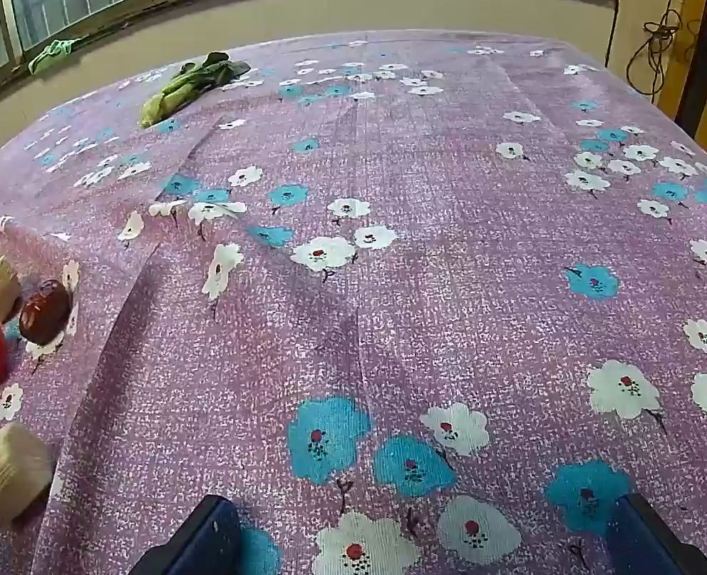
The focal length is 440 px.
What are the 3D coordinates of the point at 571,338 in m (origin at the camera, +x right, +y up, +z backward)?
(0.076, -0.016, -0.140)

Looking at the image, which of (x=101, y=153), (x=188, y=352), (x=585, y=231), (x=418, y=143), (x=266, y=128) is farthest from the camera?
(x=101, y=153)

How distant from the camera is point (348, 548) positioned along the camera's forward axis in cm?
9.7

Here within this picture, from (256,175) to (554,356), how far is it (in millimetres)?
193

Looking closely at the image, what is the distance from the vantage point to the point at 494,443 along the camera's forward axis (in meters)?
0.12

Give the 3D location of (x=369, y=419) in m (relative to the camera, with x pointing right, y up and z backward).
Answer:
(0.004, -0.035, -0.114)

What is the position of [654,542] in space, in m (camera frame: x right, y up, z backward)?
(0.063, -0.052, -0.065)

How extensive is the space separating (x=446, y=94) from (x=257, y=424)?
1.001 feet

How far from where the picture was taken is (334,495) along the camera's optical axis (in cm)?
10.6

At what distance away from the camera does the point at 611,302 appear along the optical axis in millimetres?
152

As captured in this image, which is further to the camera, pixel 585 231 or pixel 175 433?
pixel 585 231

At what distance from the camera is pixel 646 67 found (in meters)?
1.02

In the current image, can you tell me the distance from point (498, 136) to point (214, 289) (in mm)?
199

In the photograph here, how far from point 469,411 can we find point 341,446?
0.04 m

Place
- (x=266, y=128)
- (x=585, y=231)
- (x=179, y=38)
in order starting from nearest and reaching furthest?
(x=585, y=231)
(x=266, y=128)
(x=179, y=38)

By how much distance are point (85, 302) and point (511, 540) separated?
0.19 meters

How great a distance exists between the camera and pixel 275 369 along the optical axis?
0.438 feet

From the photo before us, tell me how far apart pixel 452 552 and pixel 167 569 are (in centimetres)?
6.7

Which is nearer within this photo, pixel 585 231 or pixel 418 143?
pixel 585 231

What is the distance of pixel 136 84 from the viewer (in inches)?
22.14

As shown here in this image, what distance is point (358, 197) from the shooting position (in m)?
0.22

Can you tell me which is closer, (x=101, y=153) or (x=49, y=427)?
(x=49, y=427)

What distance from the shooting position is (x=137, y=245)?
0.21 metres
